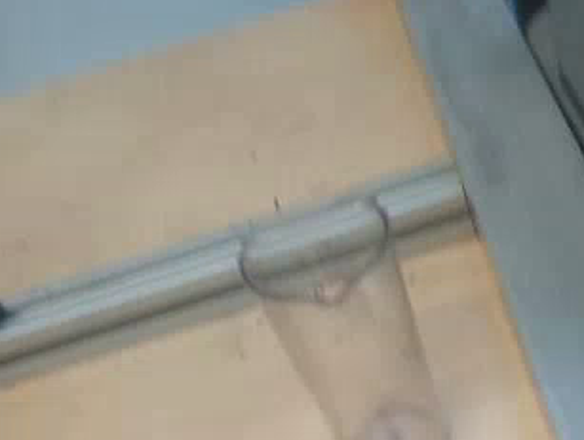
Query: camera to pixel <48, 113> distance pls
Give it in inches. Just the number.
Result: 28.9
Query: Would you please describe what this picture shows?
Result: It is a blurry close-up of a clear, see-through object with a curved rim overlapping a silvery rail, with a tan, wood-like surface behind and a wide grey bar on the right.
Query: farther from camera: the square metal bar @ <567, 277> or the round metal rail @ <111, 305>?
Result: round metal rail
Query: How far away from the viewer does the wooden tabletop @ <111, 181> sit? Give it in inches. Just the number.
Result: 25.7
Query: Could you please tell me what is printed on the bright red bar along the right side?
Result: The bar along the right side is actually grey, not bright red, and no printing can be seen on it.
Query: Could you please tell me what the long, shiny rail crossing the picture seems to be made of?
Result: It seems to be made of metal.
